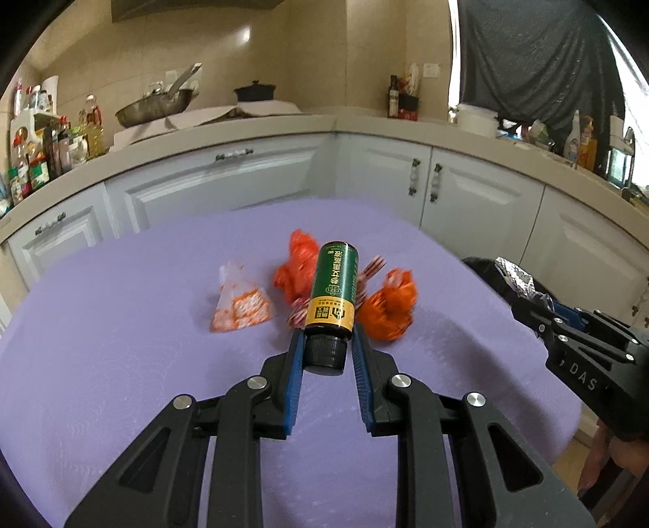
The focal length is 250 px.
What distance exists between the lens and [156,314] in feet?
0.686

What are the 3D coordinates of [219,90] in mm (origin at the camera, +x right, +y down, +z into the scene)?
(-530, -888, 887)

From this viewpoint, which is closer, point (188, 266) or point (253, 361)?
point (253, 361)

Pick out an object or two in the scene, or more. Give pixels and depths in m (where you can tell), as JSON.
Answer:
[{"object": "clear bag", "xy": [239, 303]}, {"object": "purple tabletop", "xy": [121, 345], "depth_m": 0.170}, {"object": "small green bottle", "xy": [334, 284], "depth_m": 0.122}]

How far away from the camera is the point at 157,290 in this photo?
0.782ft

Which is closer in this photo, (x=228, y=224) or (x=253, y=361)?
(x=253, y=361)

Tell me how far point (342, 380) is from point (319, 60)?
4.111 feet

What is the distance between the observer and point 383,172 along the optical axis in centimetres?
76.2

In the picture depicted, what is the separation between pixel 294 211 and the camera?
41.9 cm

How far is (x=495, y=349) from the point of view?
0.592 feet

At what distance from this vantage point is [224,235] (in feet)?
1.133

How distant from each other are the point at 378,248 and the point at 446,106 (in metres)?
1.111

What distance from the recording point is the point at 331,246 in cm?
13.6

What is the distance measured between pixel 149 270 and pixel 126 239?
0.549 feet

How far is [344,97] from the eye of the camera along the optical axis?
0.852 m

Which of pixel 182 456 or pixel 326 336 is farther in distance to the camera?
pixel 326 336

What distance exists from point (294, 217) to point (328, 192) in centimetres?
61.7

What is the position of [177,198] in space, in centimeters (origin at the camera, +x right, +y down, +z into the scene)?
(-42.4, -20.9, 58.7)
